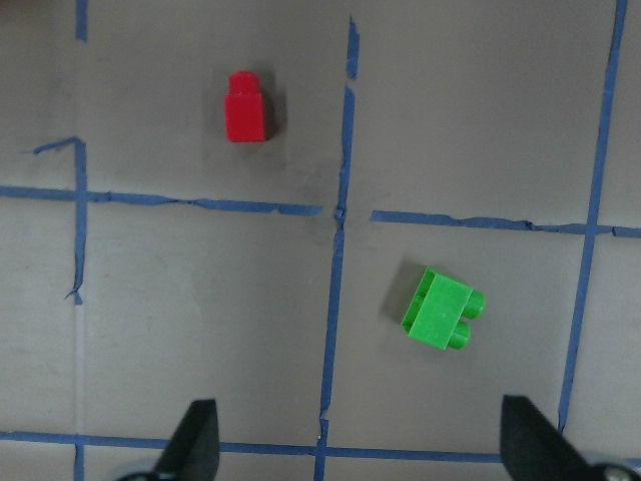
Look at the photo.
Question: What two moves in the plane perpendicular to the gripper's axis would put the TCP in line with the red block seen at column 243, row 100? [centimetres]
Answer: 7.8 to the left, 14.8 up

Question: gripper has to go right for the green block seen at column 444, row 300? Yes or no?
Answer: yes

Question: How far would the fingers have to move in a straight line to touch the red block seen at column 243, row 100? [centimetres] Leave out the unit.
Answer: 29.8

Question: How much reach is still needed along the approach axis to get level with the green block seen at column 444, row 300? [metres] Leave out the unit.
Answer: 0.257

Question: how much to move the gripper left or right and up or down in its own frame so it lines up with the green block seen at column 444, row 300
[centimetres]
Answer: 9.6 to the right, 2.4 down

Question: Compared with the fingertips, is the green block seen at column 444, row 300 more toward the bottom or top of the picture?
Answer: top

